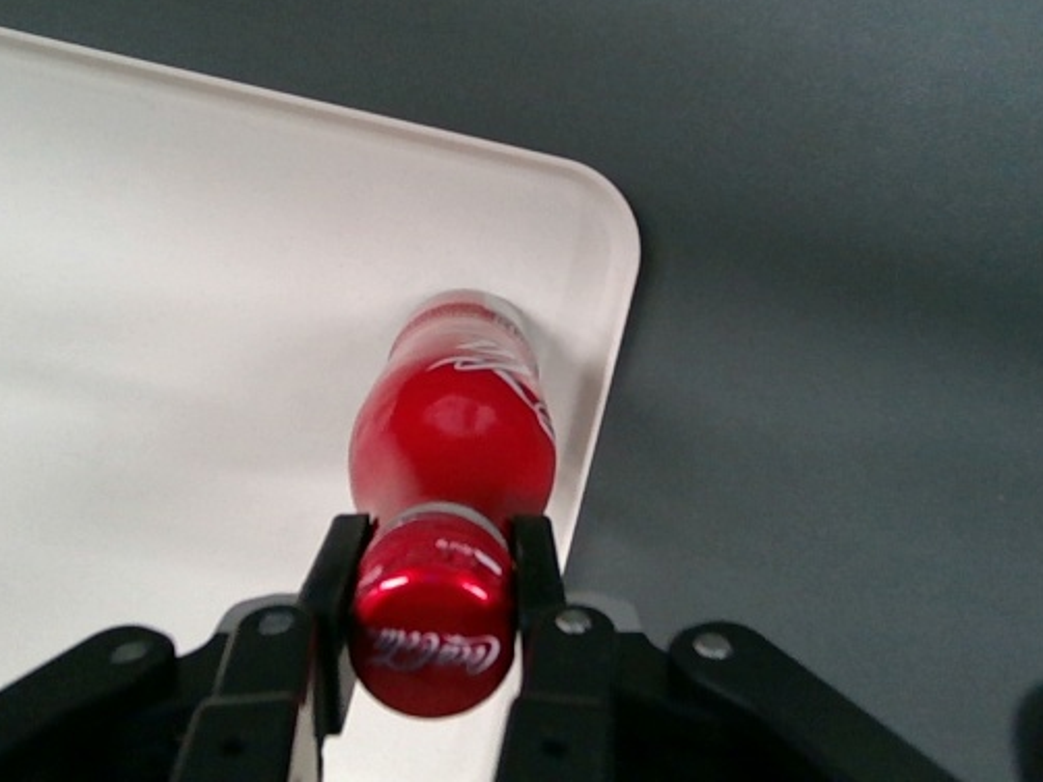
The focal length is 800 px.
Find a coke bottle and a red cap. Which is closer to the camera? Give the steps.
Coke bottle: pixel (453, 451), depth ~ 16.8 cm
Red cap: pixel (434, 604), depth ~ 12.1 cm
Comparison: 12.1 < 16.8
Closer: red cap
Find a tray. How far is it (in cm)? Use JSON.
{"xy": [115, 285], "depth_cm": 31.0}
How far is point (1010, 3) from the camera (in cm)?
30.1
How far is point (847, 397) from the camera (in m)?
0.307
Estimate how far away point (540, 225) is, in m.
0.306
